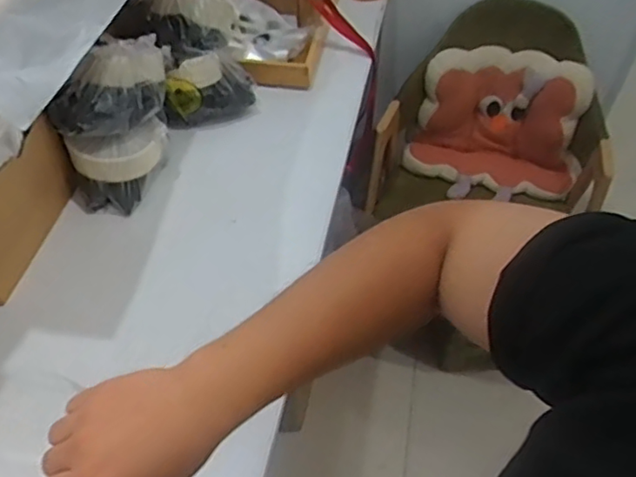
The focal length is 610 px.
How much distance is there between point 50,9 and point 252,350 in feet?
1.51

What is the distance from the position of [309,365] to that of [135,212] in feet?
1.98

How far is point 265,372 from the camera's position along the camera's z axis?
1.220 ft

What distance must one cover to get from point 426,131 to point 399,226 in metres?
1.17

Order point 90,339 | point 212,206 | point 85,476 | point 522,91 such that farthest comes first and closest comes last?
point 522,91 > point 212,206 > point 90,339 > point 85,476

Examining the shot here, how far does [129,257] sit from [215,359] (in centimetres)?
52.7

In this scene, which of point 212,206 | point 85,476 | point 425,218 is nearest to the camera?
point 85,476

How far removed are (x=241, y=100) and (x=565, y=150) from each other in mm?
835

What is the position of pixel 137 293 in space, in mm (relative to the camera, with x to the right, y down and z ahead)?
(-245, 75, 826)

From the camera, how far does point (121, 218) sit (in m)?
0.90

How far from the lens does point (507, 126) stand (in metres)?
1.49

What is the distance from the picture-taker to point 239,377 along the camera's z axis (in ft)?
1.21

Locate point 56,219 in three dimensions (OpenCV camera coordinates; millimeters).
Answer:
(-382, -27, 885)

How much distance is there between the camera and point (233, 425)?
376 mm

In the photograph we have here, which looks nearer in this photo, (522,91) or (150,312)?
(150,312)

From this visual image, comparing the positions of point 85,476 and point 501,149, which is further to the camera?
point 501,149

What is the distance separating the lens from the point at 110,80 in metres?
0.87

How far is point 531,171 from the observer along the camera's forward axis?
4.978 feet

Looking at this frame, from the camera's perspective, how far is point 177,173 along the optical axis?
0.94 meters

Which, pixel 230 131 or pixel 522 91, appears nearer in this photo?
pixel 230 131

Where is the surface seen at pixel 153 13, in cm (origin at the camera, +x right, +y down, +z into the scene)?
(-26.6, -36.3, 98.0)

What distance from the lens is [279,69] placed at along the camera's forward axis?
3.598 feet

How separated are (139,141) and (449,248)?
0.63 m
